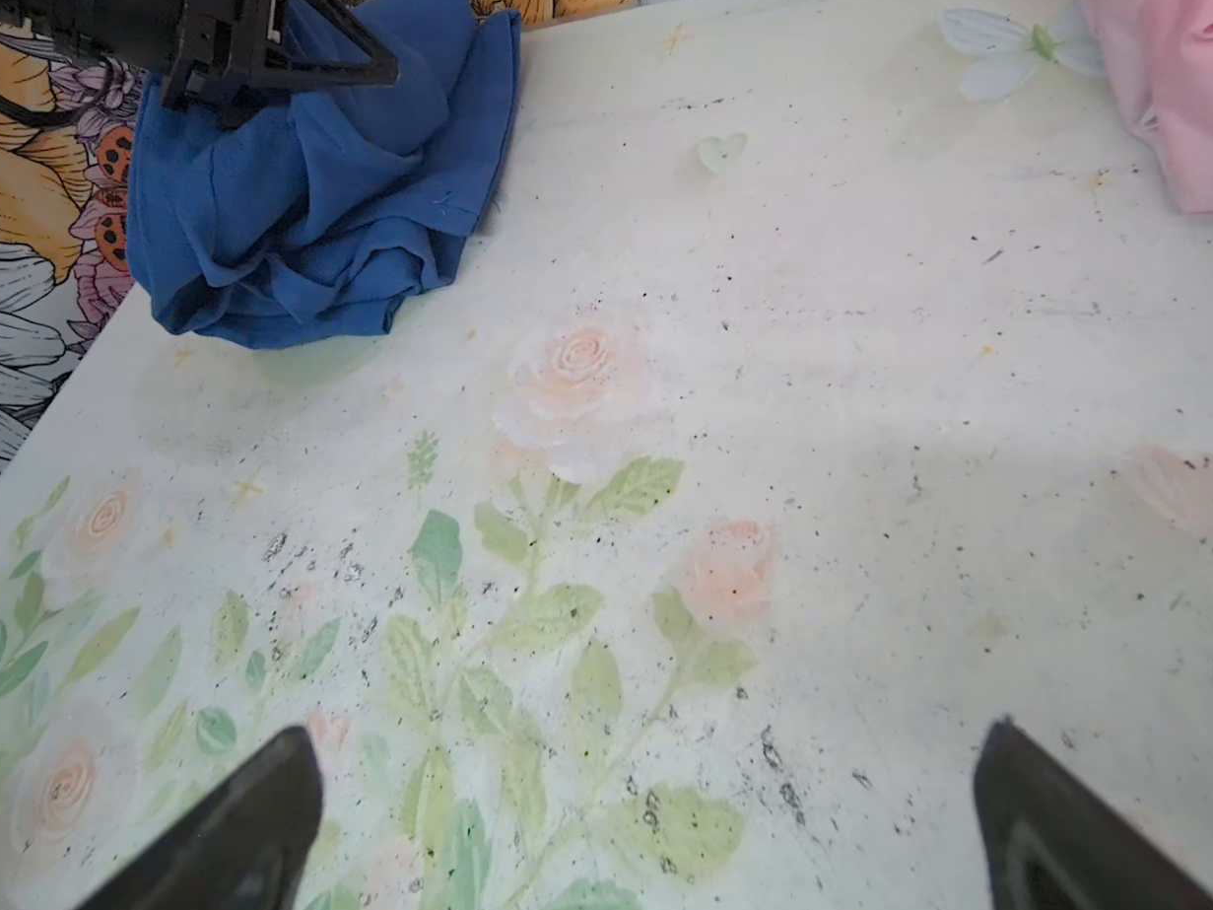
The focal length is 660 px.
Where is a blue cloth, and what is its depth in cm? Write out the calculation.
Pixel: (299, 219)
Edges: (130, 258), (515, 107)
Apparent span = √((515 - 130)² + (258 - 107)²) = 414 px
Real span ≈ 27.2 cm
Depth = focal length · real span / apparent span = 660 · 27.2 / 414 = 43.4 cm
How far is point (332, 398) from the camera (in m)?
0.451
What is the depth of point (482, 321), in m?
0.434
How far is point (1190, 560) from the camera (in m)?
0.235
